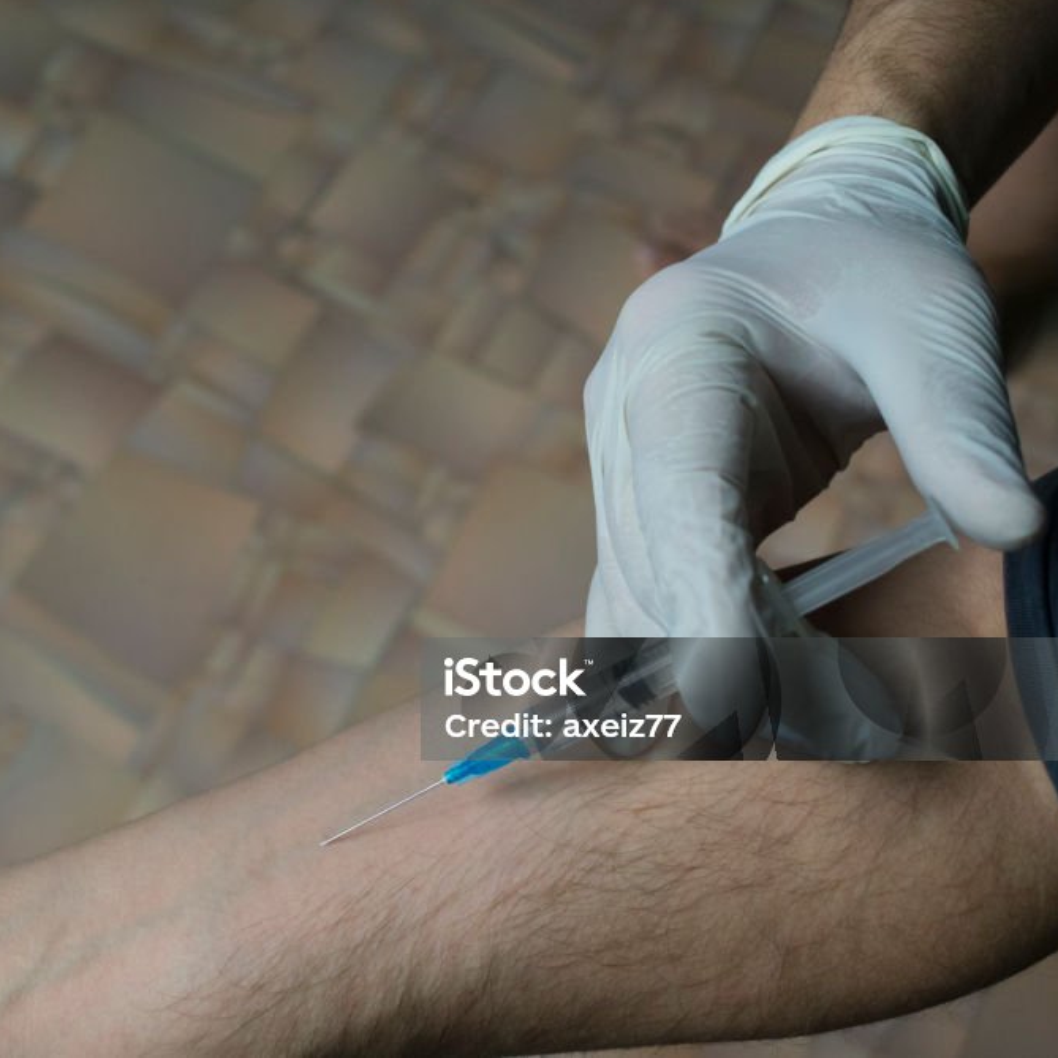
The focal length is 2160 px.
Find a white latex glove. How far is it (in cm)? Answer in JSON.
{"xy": [797, 380], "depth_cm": 41.7}
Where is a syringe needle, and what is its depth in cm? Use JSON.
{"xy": [383, 812], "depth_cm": 42.1}
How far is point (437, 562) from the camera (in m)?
0.55
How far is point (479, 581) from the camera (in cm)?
55.1
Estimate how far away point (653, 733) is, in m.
0.40
